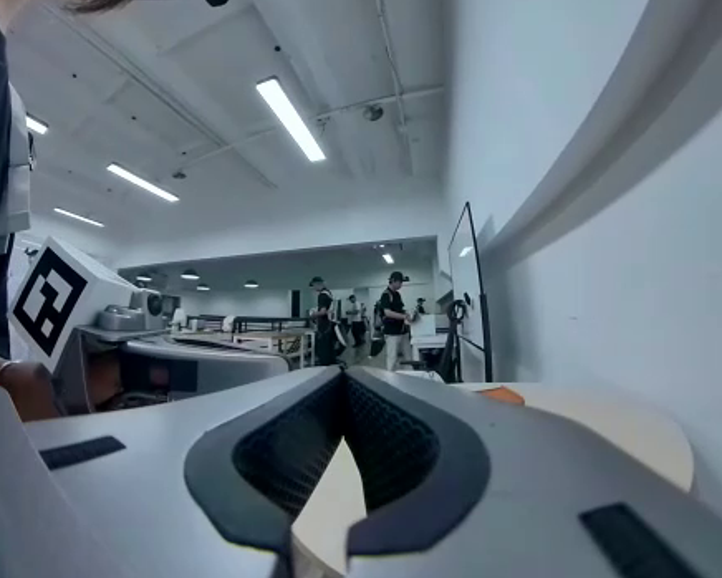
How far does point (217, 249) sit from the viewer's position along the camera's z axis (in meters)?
4.16

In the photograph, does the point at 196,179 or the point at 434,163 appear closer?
the point at 434,163

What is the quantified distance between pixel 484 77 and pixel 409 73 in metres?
1.18

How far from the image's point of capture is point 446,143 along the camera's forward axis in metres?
2.37

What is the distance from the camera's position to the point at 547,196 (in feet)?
2.78

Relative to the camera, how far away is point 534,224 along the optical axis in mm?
1121

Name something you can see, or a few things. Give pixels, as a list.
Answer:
- box (499,393)

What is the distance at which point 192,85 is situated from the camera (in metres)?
1.78

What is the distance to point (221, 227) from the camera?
417.5 cm

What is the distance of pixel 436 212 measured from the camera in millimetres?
3429

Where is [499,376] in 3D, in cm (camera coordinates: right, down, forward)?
(116.3, 77.3, 199.6)

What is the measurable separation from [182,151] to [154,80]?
1.50m

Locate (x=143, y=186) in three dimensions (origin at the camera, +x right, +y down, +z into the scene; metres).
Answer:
(-3.035, -1.302, 2.570)

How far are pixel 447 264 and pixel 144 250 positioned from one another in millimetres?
6281

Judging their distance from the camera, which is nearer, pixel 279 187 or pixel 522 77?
pixel 522 77

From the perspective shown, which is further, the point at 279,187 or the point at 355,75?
the point at 279,187

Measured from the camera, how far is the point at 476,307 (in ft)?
4.91

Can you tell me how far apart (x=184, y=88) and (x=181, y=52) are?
19.52 inches
